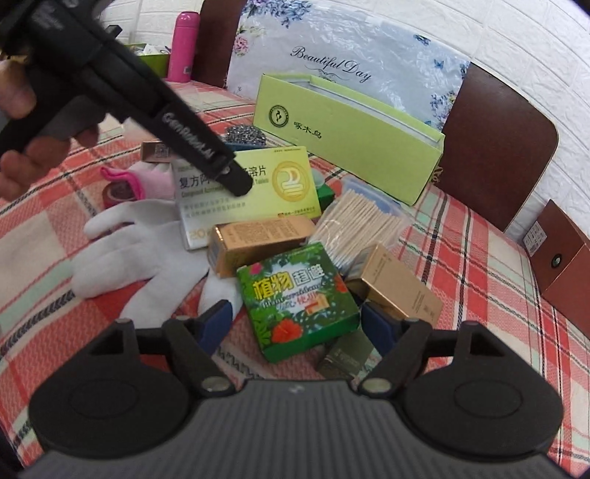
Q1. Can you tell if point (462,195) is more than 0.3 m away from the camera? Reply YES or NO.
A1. YES

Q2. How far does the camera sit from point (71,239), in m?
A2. 0.166

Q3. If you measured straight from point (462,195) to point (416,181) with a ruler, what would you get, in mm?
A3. 196

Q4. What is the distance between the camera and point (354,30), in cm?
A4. 39.3

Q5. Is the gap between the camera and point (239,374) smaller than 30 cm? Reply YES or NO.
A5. YES

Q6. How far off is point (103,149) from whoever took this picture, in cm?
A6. 26.9

